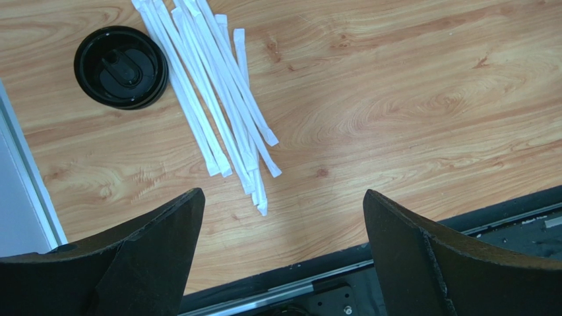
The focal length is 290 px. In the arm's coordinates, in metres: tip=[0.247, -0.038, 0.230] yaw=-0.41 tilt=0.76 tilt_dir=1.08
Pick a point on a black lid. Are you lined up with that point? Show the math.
Black lid: pixel (119, 59)
Spot straight below the gripper: (271, 154)
Error right in the image ≈ -0.176 m
Error up in the image ≈ 0.111 m
Image right, in the arm's axes = (cos(yaw), sin(yaw)) = (cos(-0.41), sin(-0.41)) = (0.917, -0.399)
Image up, in the arm's axes = (-sin(yaw), cos(yaw)) = (0.399, 0.917)
Move = error right · image right + error up · image up = -0.176 · (0.917, -0.399) + 0.111 · (0.399, 0.917) = (-0.117, 0.172) m
Goal = tip + move = (0.247, -0.038) + (-0.117, 0.172) = (0.130, 0.134) m
Distance to move = √((-0.117)² + 0.172²) = 0.208 m
Lined up (within 0.02 m)? 0.208 ≥ 0.02, so no
